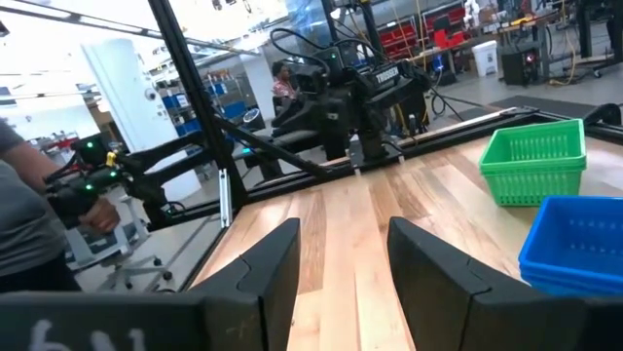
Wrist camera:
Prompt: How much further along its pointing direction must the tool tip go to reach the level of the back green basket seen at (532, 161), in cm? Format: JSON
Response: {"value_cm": 27.6}

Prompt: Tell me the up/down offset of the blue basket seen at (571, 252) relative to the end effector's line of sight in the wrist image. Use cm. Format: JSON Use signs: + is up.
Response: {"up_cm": -12.2}

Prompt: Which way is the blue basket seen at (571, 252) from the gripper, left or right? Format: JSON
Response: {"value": "right"}

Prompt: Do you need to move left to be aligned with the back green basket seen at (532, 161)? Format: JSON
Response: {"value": false}

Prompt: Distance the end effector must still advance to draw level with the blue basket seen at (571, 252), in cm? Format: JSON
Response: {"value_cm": 16.8}

